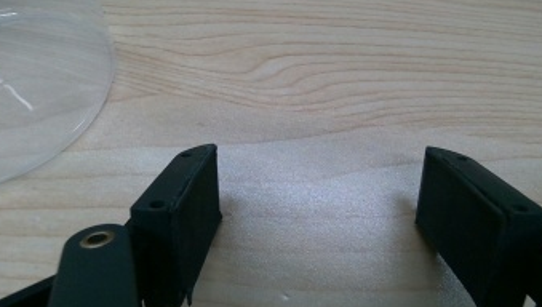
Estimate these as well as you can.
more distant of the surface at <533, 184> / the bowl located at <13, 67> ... The bowl located at <13, 67>
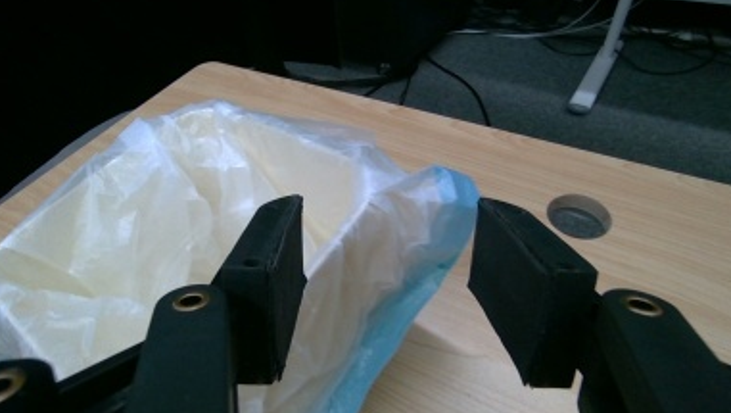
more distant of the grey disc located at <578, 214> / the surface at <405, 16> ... The surface at <405, 16>
